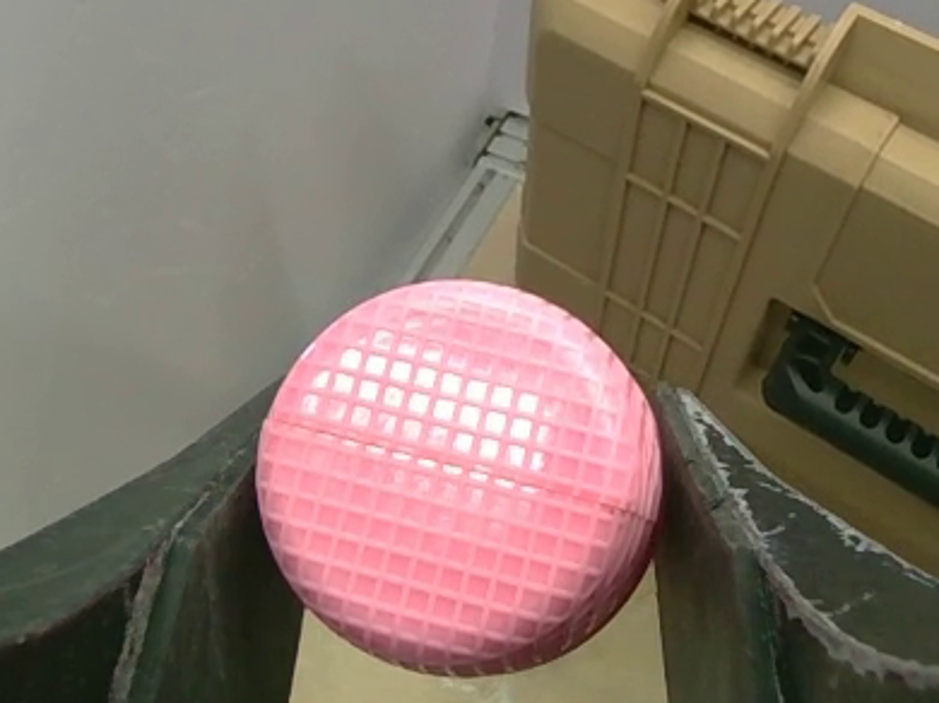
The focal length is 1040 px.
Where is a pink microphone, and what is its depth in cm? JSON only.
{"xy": [463, 482], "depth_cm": 9.3}
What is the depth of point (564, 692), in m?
0.594
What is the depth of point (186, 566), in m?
0.084
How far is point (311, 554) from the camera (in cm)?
9.7
